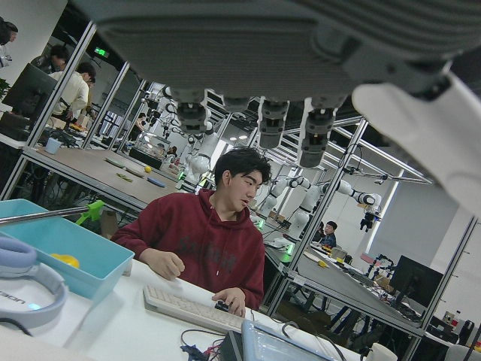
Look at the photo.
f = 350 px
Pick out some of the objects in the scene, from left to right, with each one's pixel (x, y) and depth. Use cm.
1. purple headphones: [17, 258], 58.3 cm
2. white paper cup: [52, 145], 217.3 cm
3. yellow object: [68, 259], 75.8 cm
4. light blue plastic bin: [103, 261], 85.8 cm
5. white keyboard: [190, 311], 91.0 cm

